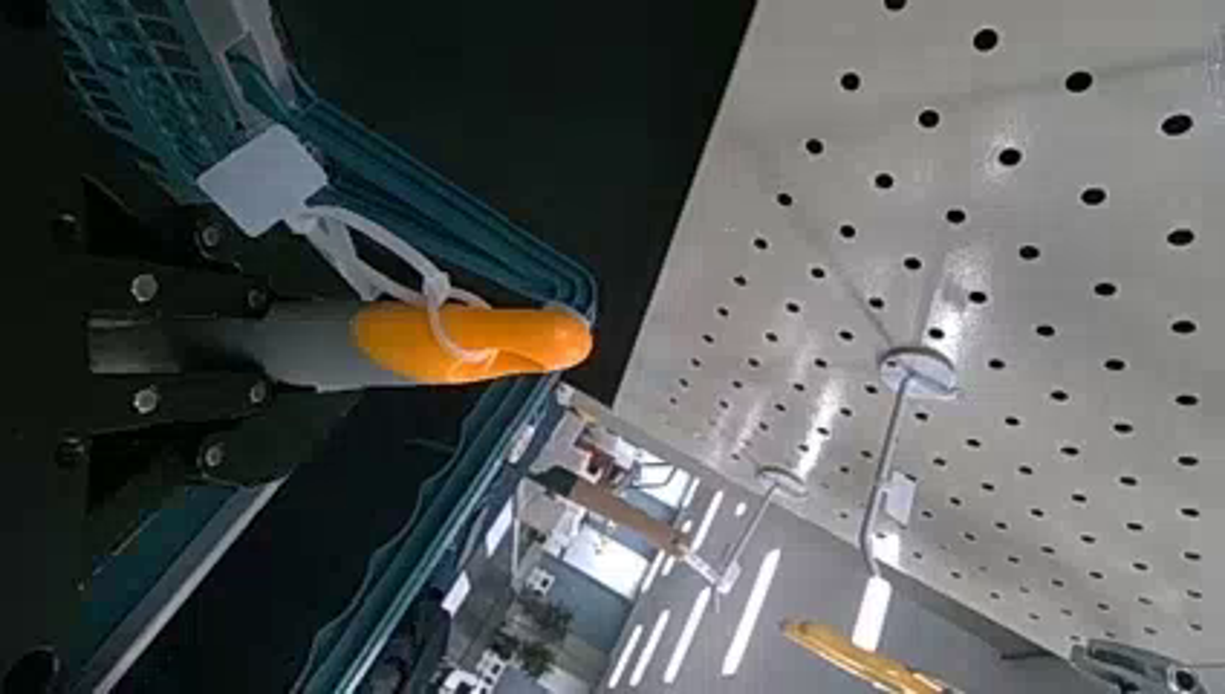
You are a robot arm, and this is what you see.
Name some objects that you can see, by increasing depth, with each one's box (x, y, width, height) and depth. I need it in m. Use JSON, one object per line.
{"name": "white perforated pegboard", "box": [618, 0, 607, 662], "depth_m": 0.211}
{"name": "metal pegboard hook", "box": [858, 347, 101, 228], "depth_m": 0.297}

